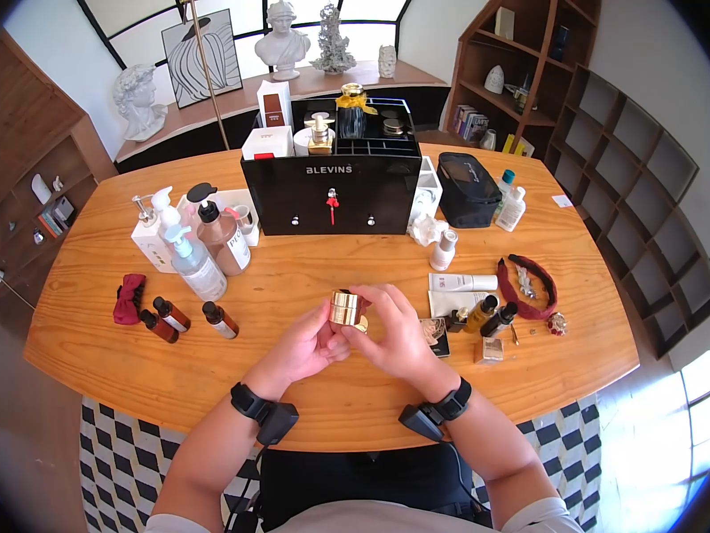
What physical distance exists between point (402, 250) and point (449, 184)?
183 millimetres

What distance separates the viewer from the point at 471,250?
55.5 centimetres

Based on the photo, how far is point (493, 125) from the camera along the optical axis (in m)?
1.973

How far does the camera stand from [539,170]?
0.770 metres

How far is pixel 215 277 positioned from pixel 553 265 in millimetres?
741

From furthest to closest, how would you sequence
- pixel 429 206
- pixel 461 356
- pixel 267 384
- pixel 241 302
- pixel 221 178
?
pixel 221 178 → pixel 429 206 → pixel 241 302 → pixel 461 356 → pixel 267 384

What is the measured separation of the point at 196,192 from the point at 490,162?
811 millimetres

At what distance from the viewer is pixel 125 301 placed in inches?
16.27

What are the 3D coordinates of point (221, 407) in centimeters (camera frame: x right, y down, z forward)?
(-18.2, 19.6, 30.7)

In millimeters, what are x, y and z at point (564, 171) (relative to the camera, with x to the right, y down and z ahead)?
(1954, -867, 1868)

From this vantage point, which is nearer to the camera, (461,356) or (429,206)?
(461,356)

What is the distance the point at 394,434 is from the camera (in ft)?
1.154

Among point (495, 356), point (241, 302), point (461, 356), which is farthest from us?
point (241, 302)

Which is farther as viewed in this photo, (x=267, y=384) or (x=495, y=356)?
(x=495, y=356)

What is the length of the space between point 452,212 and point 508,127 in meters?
1.957

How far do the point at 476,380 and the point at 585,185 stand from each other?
2.411 meters

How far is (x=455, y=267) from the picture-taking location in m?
0.528

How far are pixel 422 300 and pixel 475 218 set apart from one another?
0.250 metres

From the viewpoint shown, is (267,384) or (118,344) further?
(118,344)

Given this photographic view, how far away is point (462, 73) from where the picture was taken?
5.749 feet

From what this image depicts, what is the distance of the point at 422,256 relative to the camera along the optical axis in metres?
0.540

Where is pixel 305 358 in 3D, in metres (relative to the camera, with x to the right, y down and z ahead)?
(-0.064, 0.119, 0.336)

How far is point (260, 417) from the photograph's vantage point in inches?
12.40
